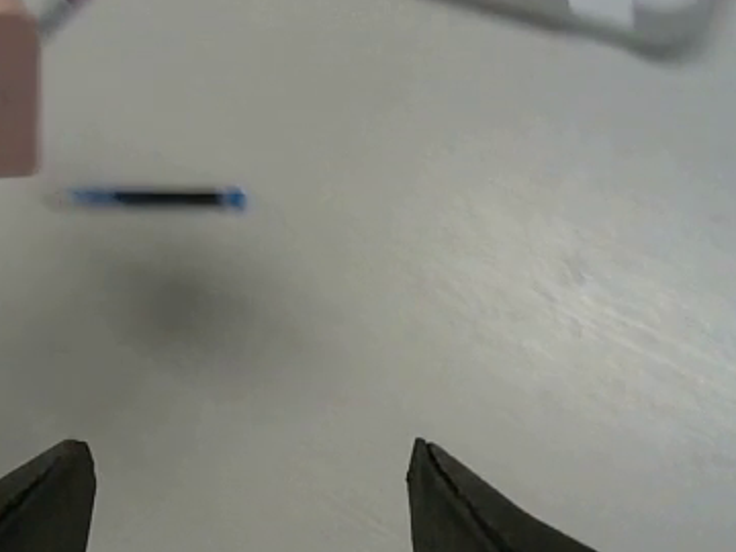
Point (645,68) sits 40 centimetres from the camera.
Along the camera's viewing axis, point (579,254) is 39 centimetres out.
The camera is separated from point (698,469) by 35 centimetres.
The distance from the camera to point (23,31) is 24 centimetres.
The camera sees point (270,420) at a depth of 41 centimetres.
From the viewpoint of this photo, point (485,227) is 40 centimetres away.
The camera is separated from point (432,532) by 13 centimetres.
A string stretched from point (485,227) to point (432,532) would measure 29 centimetres.
